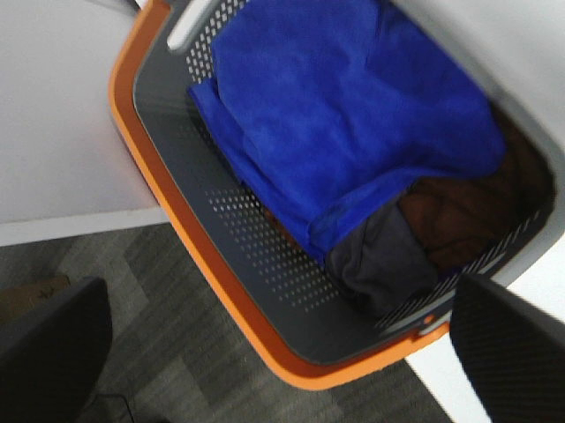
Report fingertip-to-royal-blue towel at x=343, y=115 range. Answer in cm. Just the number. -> 30.8
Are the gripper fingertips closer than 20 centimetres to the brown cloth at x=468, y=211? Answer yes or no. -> No.
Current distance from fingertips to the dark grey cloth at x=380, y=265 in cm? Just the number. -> 29.4
